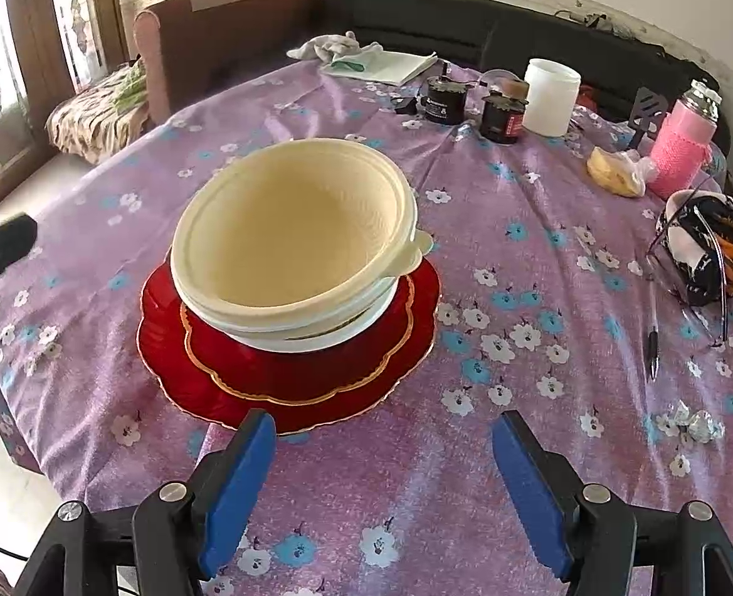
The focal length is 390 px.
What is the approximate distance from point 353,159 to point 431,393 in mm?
165

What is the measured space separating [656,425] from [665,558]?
9.37 inches

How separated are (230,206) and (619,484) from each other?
0.33 meters

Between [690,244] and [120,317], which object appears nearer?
[120,317]

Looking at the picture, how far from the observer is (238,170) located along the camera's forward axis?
0.817 ft

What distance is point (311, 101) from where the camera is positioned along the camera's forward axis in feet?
1.82

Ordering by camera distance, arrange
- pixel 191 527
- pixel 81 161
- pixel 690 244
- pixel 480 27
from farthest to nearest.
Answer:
pixel 81 161 > pixel 480 27 > pixel 690 244 > pixel 191 527

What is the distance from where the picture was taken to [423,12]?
4.329 feet

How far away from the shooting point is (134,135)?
4.743 ft

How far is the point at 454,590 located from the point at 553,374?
0.17 m

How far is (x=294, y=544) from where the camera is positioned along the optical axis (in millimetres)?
182

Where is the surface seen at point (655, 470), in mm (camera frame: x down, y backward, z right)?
(124, -200, 209)

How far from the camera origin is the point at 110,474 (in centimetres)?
19.3

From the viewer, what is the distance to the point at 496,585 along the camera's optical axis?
0.17 m

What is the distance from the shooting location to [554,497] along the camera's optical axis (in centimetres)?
6.8

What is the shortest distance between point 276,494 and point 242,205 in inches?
7.36

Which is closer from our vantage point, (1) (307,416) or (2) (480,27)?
(1) (307,416)

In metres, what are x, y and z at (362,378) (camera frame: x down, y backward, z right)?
(0.048, -0.225, -0.002)

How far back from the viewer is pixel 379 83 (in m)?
0.62

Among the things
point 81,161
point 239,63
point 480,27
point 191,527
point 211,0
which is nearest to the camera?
point 191,527

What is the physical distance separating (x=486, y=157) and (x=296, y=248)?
12.14 inches

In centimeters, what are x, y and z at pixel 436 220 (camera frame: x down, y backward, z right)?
(-7.5, -36.5, 6.8)

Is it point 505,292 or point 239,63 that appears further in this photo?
point 239,63
